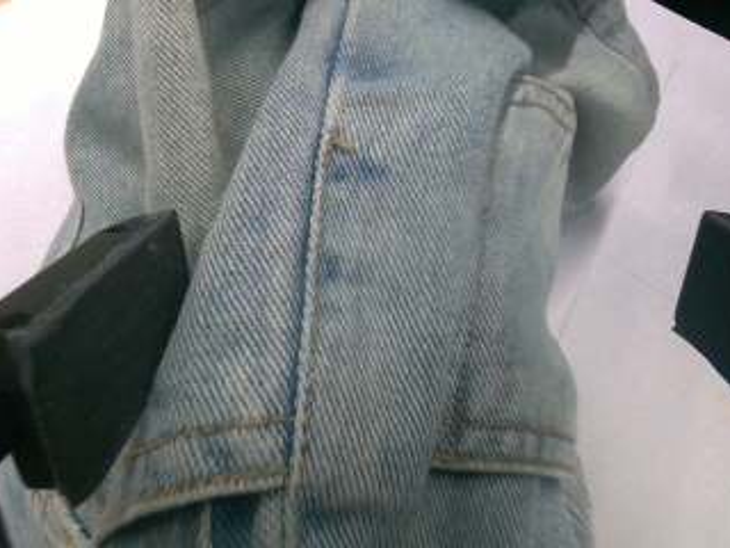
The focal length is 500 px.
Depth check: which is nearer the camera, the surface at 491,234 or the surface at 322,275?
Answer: Of the surface at 491,234 and the surface at 322,275, nearest the camera position is the surface at 322,275.
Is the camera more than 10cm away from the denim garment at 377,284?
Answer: no
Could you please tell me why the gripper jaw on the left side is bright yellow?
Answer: The gripper jaw on the left is actually black, not bright yellow.
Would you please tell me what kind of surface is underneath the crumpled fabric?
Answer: A white surface
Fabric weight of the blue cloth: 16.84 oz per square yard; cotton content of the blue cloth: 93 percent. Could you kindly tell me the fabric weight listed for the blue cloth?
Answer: The listed fabric weight of the blue cloth is 16.84 oz per square yard.
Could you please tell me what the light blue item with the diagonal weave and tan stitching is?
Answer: A denim garment
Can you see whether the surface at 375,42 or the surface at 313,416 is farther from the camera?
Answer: Of the pair the surface at 375,42 and the surface at 313,416, the one farther out is the surface at 375,42.
